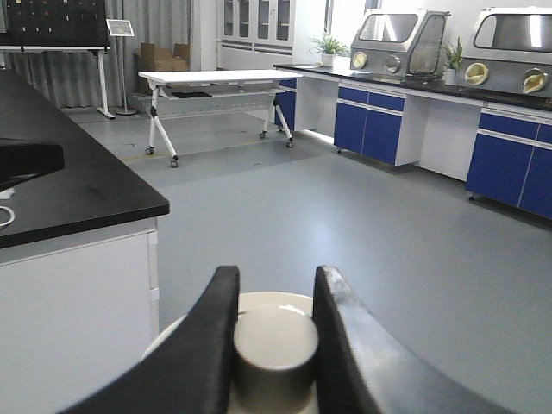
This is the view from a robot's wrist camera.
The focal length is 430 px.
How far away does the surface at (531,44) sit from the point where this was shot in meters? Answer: 2.87 m
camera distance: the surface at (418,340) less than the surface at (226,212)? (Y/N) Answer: Y
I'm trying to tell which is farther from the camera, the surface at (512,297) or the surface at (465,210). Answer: the surface at (465,210)
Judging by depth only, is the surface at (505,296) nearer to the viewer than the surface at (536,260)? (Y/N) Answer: Y
